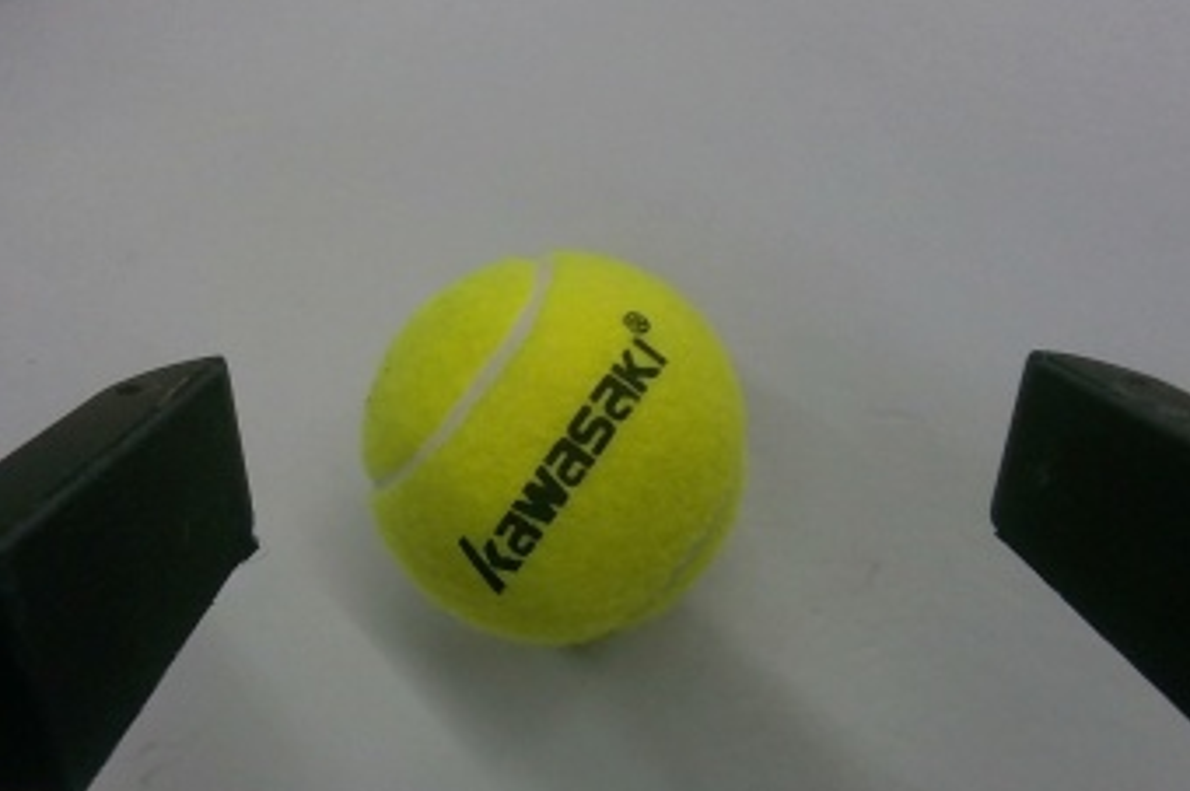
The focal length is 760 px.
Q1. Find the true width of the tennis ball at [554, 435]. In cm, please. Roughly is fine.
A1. about 6 centimetres

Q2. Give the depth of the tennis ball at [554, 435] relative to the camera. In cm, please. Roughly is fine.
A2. about 11 centimetres

